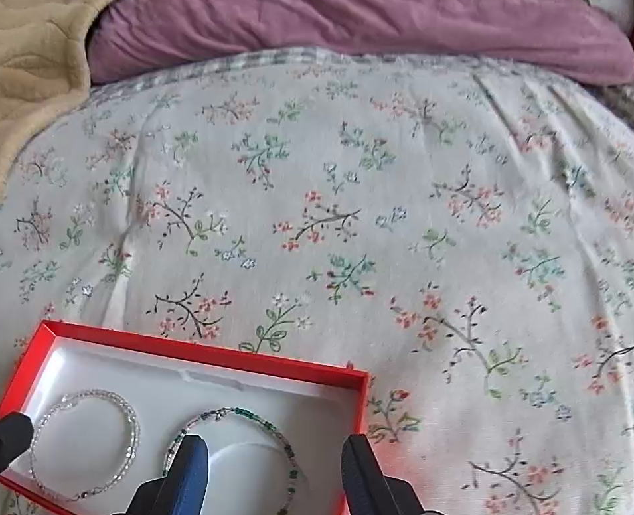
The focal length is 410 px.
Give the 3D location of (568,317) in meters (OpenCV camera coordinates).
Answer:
(0.163, 0.030, 0.225)

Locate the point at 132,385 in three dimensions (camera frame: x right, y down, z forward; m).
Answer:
(-0.093, 0.062, 0.184)

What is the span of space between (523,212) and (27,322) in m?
0.388

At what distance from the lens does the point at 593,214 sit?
0.274 meters

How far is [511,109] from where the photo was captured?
0.341 meters

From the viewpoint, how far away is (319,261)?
10.69 inches

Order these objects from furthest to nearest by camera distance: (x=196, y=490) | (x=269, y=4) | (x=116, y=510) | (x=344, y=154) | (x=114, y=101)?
(x=269, y=4)
(x=114, y=101)
(x=344, y=154)
(x=116, y=510)
(x=196, y=490)

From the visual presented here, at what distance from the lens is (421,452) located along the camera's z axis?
0.184 m

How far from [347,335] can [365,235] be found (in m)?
0.081

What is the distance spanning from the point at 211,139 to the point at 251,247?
0.114m

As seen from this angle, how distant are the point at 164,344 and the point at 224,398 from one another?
0.127ft

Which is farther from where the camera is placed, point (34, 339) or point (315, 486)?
point (34, 339)

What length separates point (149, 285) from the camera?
27.2 centimetres

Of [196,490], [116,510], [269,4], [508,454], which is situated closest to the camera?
[196,490]

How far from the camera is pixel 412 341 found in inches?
8.91

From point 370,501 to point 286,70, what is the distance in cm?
41.4

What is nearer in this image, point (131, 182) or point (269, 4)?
point (131, 182)

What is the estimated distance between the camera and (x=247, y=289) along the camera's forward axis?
0.856ft

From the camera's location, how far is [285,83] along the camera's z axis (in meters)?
0.380

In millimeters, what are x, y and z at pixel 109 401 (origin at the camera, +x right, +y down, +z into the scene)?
(-106, 70, 180)

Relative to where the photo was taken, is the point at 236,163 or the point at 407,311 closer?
the point at 407,311

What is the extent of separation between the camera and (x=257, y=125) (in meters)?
0.340

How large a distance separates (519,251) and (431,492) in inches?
6.76
